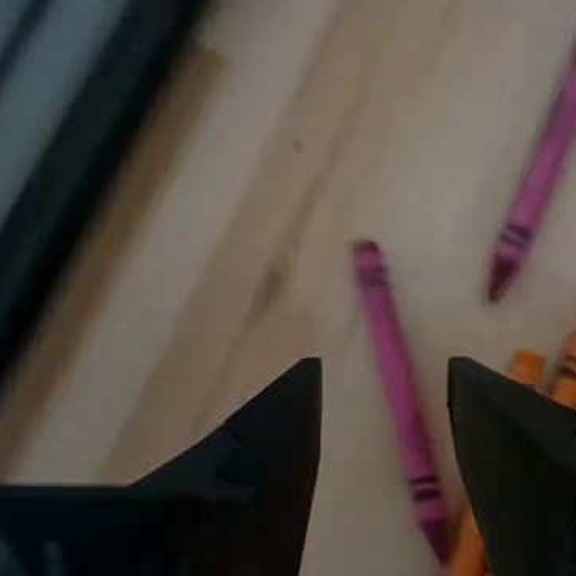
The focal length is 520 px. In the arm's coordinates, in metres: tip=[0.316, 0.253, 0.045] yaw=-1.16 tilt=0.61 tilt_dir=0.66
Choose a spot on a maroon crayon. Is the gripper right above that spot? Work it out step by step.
Maroon crayon: pixel (396, 376)
Spot straight below the gripper: (408, 393)
Offset right in the picture ≈ -0.003 m
Offset up in the picture ≈ 0.005 m
Picture right, in the arm's axes = (cos(yaw), sin(yaw)) = (cos(-1.16), sin(-1.16)) = (0.399, -0.917)
Picture up, in the arm's axes = (-sin(yaw), cos(yaw)) = (0.917, 0.399)
Move = offset right × picture right + offset up × picture up = -0.003 × (0.399, -0.917) + 0.005 × (0.917, 0.399) = (0.003, 0.005) m
New position = tip + move = (0.316, 0.253) + (0.003, 0.005) = (0.319, 0.258) m
Length of the move = √(0.003² + 0.005²) = 0.006 m
Lined up (within 0.02 m)? 0.006 < 0.02, so yes
